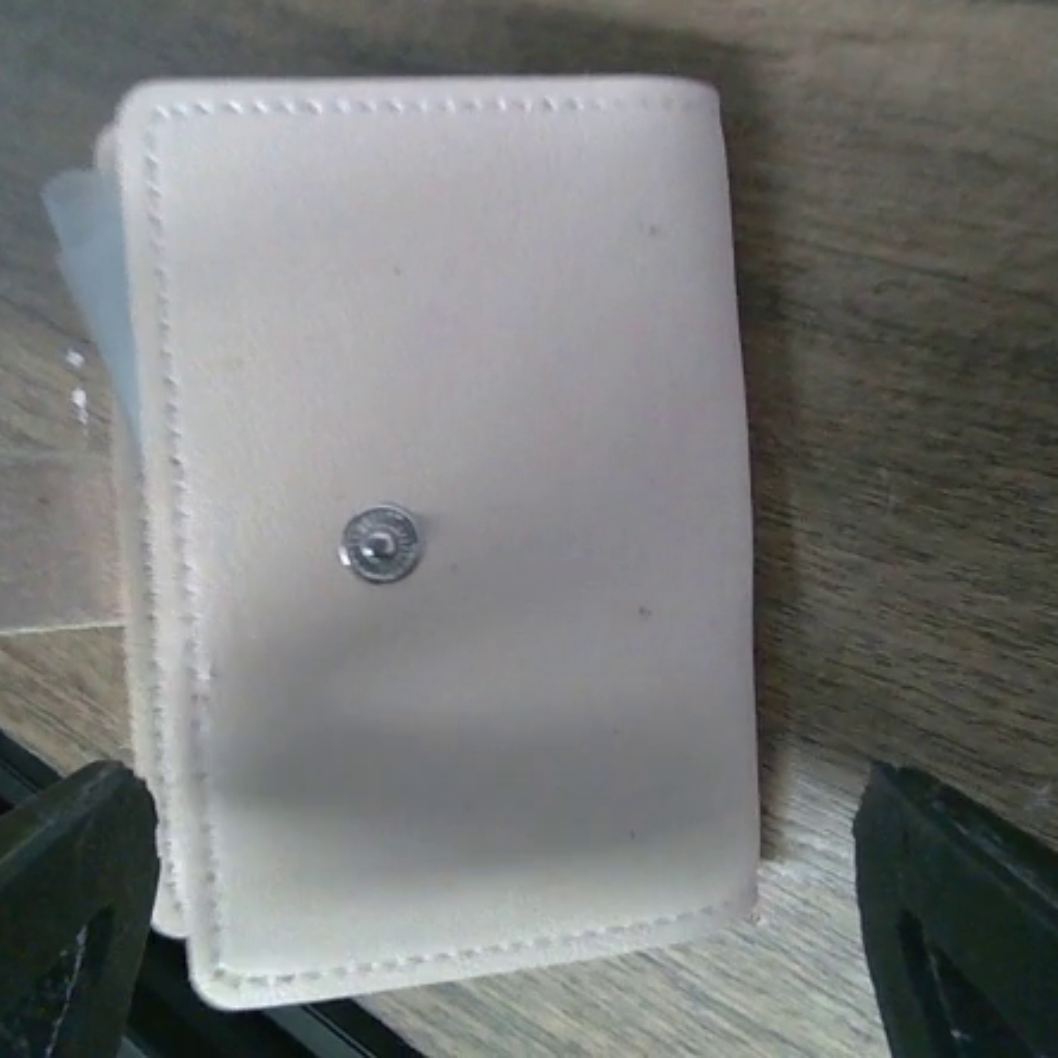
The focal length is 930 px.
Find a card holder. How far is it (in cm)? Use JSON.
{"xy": [430, 368], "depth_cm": 10.6}
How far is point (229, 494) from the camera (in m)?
0.10
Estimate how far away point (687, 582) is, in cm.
11.1
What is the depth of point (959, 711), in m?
0.11
